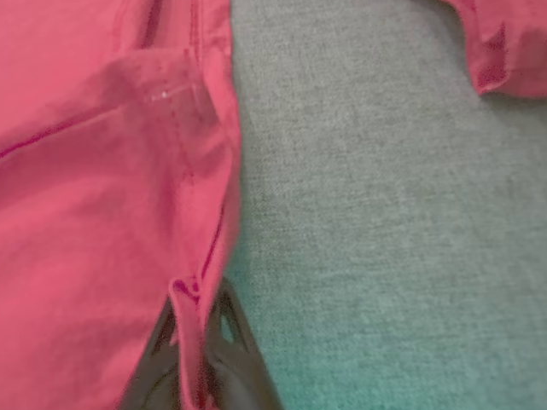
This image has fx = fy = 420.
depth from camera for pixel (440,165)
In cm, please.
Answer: Approximately 13.8 centimeters.
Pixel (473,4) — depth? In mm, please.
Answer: That's 157 millimeters.
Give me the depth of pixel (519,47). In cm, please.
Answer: I'd say 13.7 centimeters.
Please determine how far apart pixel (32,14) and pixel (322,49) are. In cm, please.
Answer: I'd say 13.5 centimeters.
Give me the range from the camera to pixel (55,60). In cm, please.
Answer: I'd estimate 16.6 centimeters.
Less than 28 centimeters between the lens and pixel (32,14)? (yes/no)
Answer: Yes.
